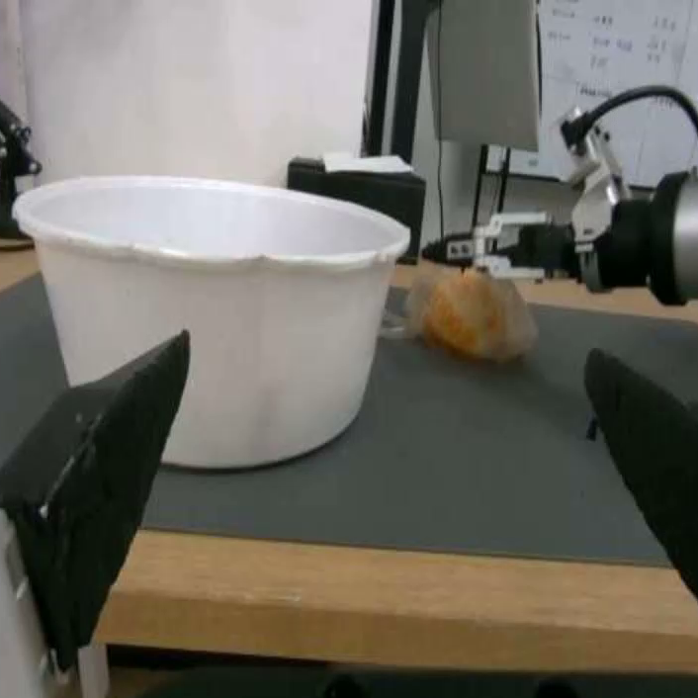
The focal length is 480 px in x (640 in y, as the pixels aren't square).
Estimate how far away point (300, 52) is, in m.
0.754
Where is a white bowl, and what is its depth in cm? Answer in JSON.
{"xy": [275, 278], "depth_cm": 21.6}
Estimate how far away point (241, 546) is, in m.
0.224
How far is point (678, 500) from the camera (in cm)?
9.1
